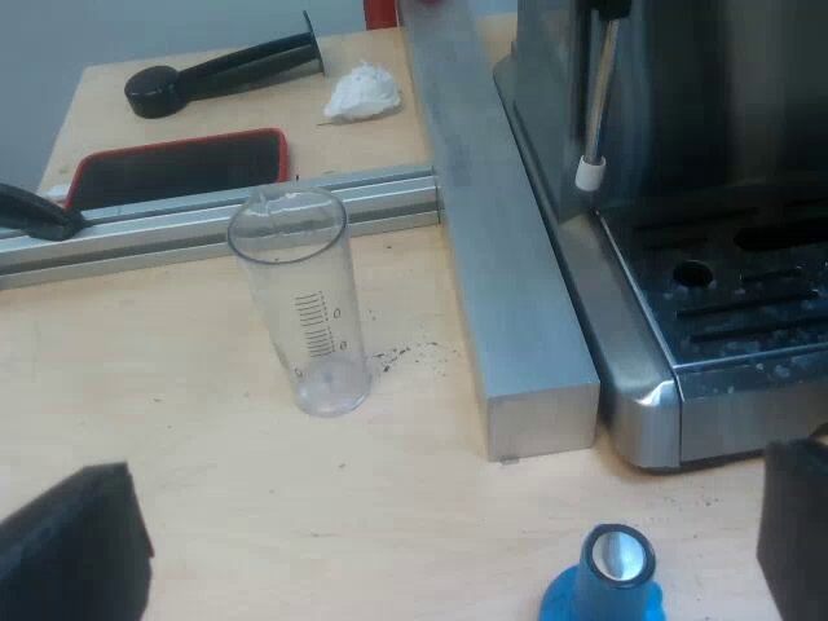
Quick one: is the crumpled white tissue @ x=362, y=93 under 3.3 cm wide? No
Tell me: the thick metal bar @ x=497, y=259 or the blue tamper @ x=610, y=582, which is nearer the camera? blue tamper
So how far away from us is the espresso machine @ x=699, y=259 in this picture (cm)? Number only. 38.6
